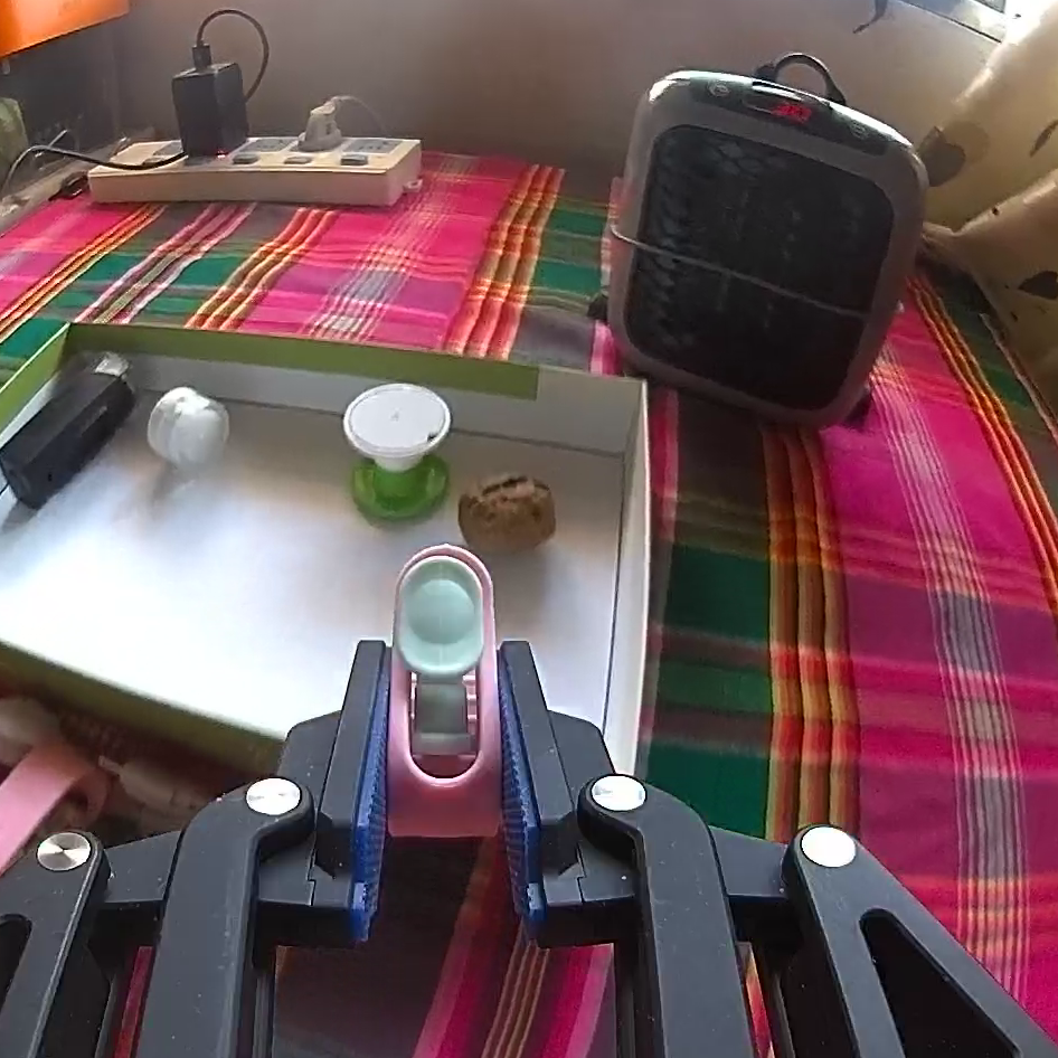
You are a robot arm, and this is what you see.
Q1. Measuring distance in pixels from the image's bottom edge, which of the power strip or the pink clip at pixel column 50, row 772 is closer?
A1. the pink clip

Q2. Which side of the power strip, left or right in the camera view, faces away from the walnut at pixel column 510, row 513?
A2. left

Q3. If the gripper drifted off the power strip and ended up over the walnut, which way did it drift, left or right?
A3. right

